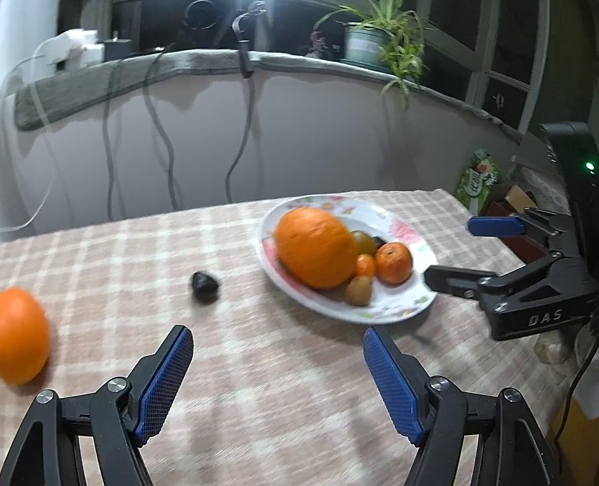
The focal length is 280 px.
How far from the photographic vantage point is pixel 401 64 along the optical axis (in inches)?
15.24

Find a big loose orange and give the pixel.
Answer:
(14,335)

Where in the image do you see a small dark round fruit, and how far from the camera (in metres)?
(204,288), 0.210 metres

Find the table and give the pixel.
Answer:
(239,406)

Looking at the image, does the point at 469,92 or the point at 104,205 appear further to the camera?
the point at 469,92

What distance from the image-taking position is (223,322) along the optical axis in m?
0.205

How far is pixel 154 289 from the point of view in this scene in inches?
8.53

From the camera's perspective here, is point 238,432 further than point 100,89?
No

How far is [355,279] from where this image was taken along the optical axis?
8.75 inches

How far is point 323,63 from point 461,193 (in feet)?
2.140

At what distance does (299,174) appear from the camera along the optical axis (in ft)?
1.875

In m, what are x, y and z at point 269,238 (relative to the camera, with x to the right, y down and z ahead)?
(-0.027, -0.004, 0.252)

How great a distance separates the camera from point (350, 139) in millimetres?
563

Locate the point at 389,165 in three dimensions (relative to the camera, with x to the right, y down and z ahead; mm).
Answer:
(231, -197, 655)

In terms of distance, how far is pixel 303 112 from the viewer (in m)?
0.485

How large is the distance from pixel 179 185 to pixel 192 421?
0.436 m

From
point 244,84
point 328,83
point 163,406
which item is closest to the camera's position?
point 163,406

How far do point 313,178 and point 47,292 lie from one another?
52.8 cm

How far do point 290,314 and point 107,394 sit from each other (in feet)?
0.565

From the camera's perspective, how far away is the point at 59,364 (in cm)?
13.6
